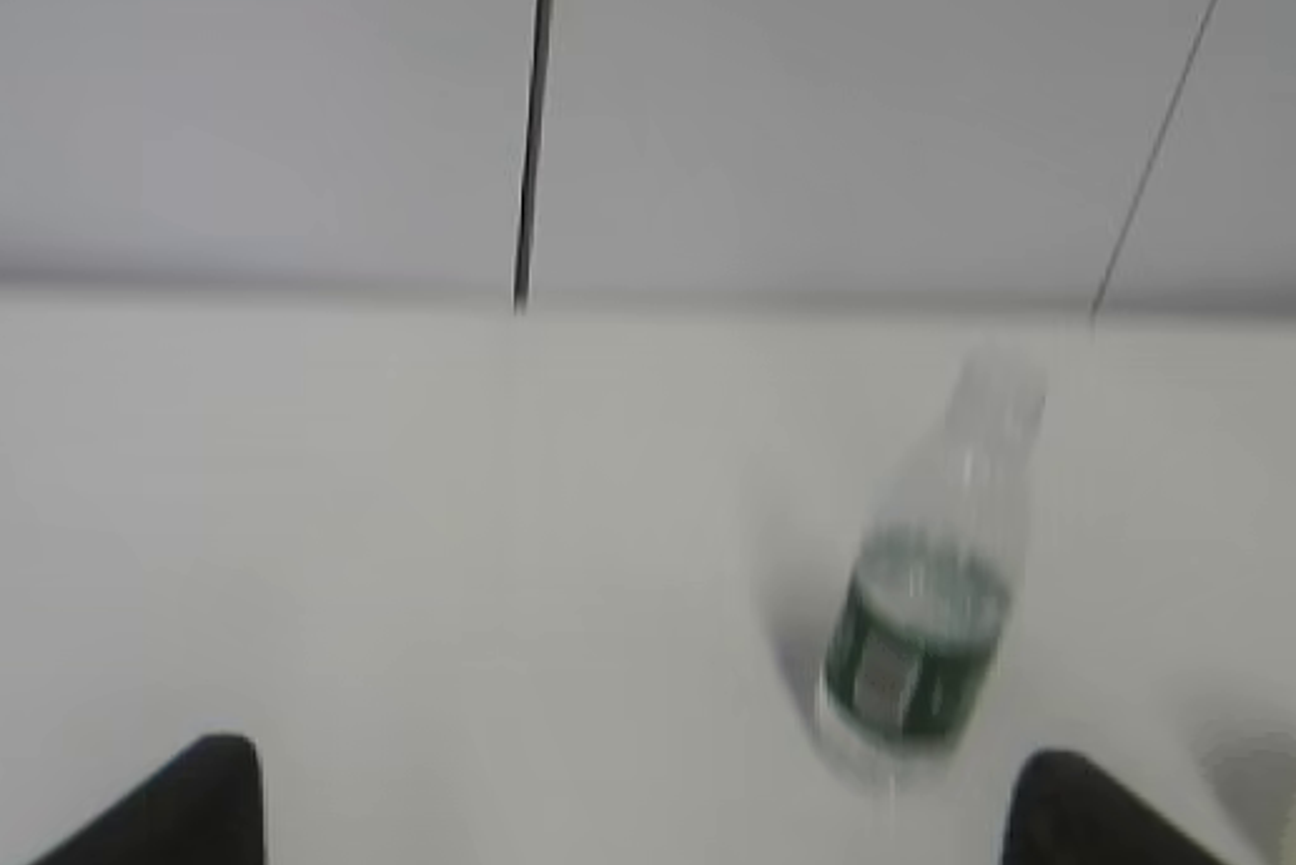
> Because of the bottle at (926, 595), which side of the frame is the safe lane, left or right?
left
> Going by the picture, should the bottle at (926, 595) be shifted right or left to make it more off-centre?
right
